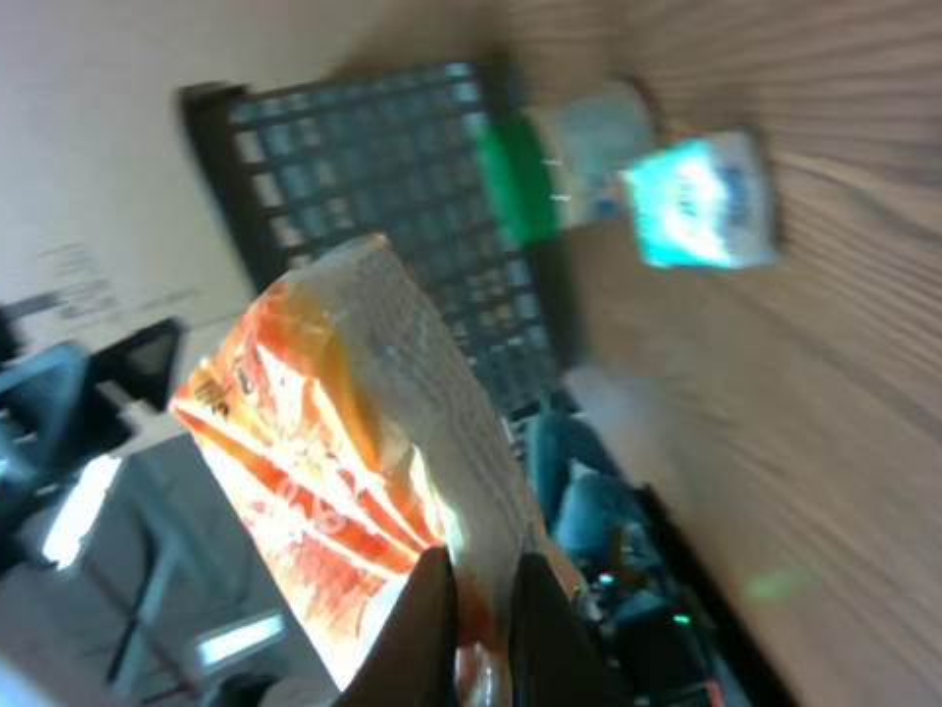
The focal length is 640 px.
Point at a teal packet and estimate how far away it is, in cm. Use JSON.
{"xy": [697, 185], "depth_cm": 24.4}
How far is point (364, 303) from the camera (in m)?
0.11
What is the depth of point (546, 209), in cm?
32.1
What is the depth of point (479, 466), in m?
0.10
